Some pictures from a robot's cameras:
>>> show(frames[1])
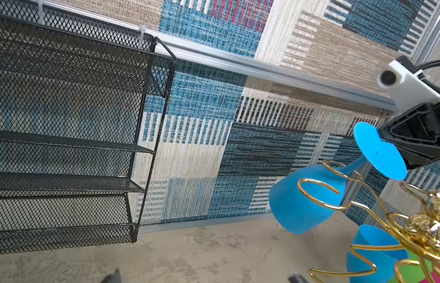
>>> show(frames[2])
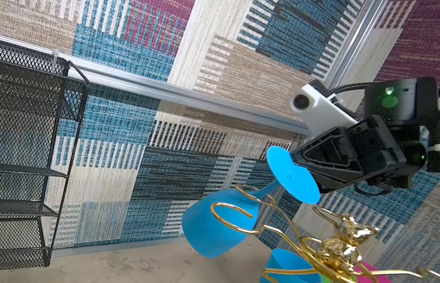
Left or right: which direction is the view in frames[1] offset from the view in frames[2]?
left
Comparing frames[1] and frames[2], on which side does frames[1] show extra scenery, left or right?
left
